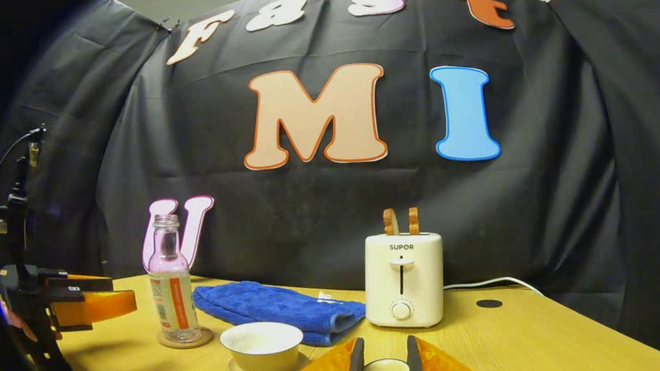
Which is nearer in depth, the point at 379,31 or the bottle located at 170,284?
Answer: the bottle located at 170,284
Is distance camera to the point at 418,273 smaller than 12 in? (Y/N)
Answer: N
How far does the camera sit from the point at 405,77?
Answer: around 714 mm
